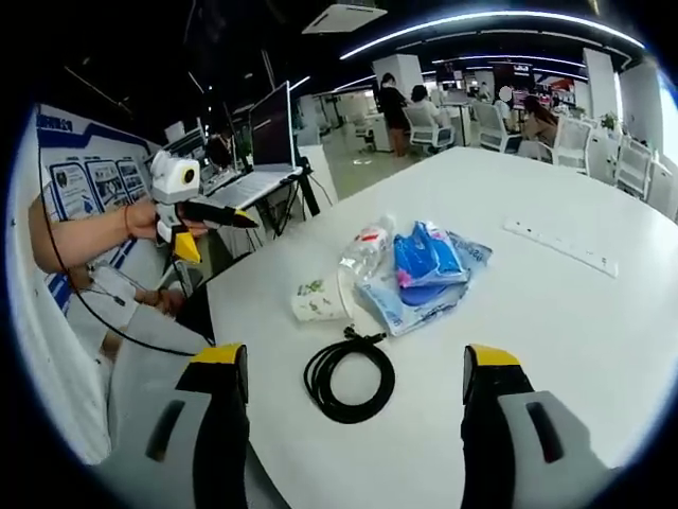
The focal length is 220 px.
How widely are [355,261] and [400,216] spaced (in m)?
0.219

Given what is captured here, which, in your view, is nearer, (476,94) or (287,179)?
(287,179)

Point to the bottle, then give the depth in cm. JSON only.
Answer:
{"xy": [366, 246], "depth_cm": 36.8}

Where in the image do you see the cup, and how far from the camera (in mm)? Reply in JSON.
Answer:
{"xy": [318, 301], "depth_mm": 297}

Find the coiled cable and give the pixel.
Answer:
[350, 376]

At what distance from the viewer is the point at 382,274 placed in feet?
1.179

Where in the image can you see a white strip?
(561, 244)

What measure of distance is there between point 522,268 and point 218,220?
514 mm

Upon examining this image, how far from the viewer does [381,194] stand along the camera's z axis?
651 millimetres

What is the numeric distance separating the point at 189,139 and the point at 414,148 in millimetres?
4326

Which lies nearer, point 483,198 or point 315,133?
point 483,198

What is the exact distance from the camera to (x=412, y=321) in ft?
0.899

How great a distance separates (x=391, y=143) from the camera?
3.565 metres

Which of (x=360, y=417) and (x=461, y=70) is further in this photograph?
(x=461, y=70)

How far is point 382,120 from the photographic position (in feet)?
11.554

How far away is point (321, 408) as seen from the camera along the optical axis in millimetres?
209

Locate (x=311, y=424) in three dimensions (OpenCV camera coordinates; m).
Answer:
(-0.045, 0.206, 0.196)

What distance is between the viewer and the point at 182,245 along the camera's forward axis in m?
0.203

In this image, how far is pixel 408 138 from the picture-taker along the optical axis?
3254mm

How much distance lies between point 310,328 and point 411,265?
18.3cm

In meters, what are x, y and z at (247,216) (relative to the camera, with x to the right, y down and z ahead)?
(-0.174, -0.052, 0.348)
